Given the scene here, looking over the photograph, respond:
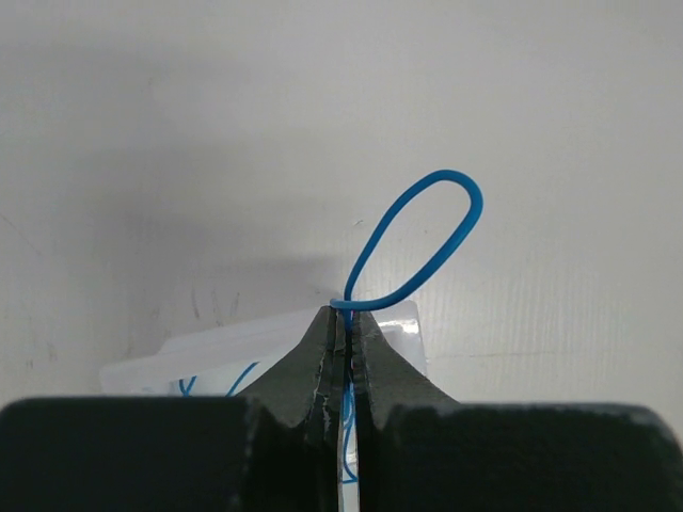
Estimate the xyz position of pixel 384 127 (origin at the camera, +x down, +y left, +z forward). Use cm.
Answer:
(-7.3, -2.5, 26.5)

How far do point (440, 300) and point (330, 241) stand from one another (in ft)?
0.25

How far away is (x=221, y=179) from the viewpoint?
24.7cm

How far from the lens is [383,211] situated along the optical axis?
0.873 feet

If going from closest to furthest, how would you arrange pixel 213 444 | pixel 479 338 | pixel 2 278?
pixel 213 444 → pixel 2 278 → pixel 479 338

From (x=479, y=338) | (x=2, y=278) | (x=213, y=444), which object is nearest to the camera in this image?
(x=213, y=444)

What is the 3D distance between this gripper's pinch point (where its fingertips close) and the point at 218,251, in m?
0.12

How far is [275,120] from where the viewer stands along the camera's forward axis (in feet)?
0.83

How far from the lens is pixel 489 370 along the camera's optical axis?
11.18 inches

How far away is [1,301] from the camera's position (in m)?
0.23

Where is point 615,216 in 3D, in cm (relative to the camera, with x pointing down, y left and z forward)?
(-2.6, -18.1, 30.0)

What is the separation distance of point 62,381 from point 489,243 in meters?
0.25

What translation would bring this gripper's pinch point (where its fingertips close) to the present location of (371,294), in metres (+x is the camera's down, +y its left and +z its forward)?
(0.002, -0.015, 0.117)

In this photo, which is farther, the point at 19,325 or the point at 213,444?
the point at 19,325

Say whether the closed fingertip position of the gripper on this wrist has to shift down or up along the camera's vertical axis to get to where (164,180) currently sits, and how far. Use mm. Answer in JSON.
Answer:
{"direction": "up", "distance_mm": 59}

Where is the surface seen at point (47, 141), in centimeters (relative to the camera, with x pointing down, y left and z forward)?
(-5.6, 14.4, 23.0)

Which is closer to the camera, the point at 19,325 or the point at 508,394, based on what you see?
the point at 19,325

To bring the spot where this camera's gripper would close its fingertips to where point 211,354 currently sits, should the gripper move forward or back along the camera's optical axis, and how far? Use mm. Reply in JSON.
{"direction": "forward", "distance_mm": 94}

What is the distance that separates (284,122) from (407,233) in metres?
0.09

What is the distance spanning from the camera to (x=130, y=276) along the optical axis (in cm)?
24.0

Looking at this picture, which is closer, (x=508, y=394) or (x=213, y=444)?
(x=213, y=444)

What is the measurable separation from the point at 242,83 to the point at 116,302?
131mm

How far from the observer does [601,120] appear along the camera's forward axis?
29.5cm

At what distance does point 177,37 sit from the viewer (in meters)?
0.24

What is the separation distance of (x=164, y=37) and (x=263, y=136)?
69 millimetres

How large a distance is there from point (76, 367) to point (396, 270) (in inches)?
6.93

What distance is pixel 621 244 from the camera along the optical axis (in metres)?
0.30
